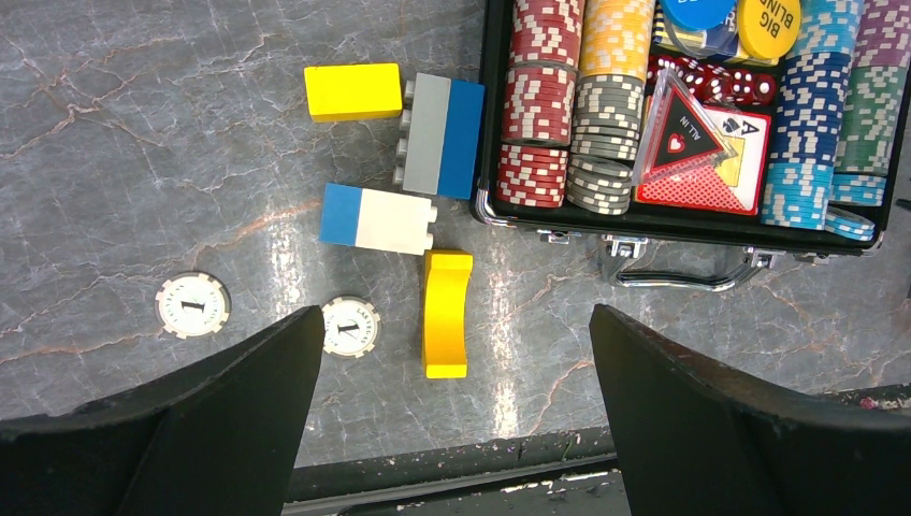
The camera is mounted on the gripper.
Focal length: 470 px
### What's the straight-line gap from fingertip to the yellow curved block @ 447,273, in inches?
5.1 in

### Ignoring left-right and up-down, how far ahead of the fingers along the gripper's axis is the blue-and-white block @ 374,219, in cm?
9.7 cm

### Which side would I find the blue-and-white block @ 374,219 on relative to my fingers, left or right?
left

